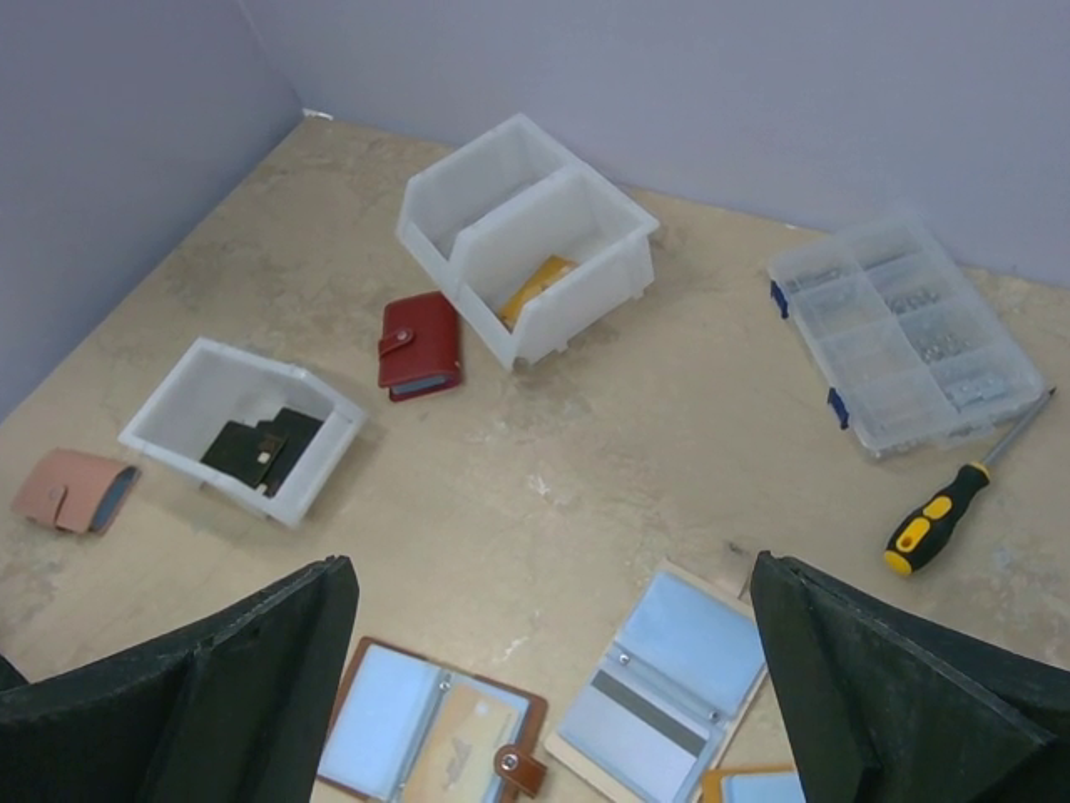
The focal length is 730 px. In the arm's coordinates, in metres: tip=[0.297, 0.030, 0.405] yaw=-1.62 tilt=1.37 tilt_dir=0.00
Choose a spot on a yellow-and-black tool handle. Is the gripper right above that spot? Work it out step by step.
Yellow-and-black tool handle: at (918, 542)
Spot straight below the gripper: (694, 756)
Error right in the picture ≈ 0.164 m
Error up in the picture ≈ 0.126 m
Picture right, in the arm's axes = (cos(yaw), sin(yaw)) = (cos(-1.62), sin(-1.62)) = (-0.049, -0.999)
Picture up, in the arm's axes = (-sin(yaw), cos(yaw)) = (0.999, -0.049)
Move = error right * picture right + error up * picture up = 0.164 * (-0.049, -0.999) + 0.126 * (0.999, -0.049) = (0.118, -0.170) m
Goal = tip + move = (0.297, 0.030) + (0.118, -0.170) = (0.415, -0.140) m
Length of the move = sqrt(0.118^2 + (-0.170)^2) = 0.207 m
Lined up (within 0.02 m)? 0.207 >= 0.02, so no
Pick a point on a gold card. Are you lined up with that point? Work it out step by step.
Gold card: at (480, 726)
Spot straight below the gripper: (694, 756)
Error right in the picture ≈ -0.148 m
Error up in the picture ≈ 0.024 m
Picture right, in the arm's axes = (cos(yaw), sin(yaw)) = (cos(-1.62), sin(-1.62)) = (-0.049, -0.999)
Picture up, in the arm's axes = (-sin(yaw), cos(yaw)) = (0.999, -0.049)
Move = error right * picture right + error up * picture up = -0.148 * (-0.049, -0.999) + 0.024 * (0.999, -0.049) = (0.031, 0.147) m
Goal = tip + move = (0.297, 0.030) + (0.031, 0.147) = (0.328, 0.177) m
Length of the move = sqrt(0.031^2 + 0.147^2) = 0.150 m
Lined up (within 0.02 m)? 0.150 >= 0.02, so no
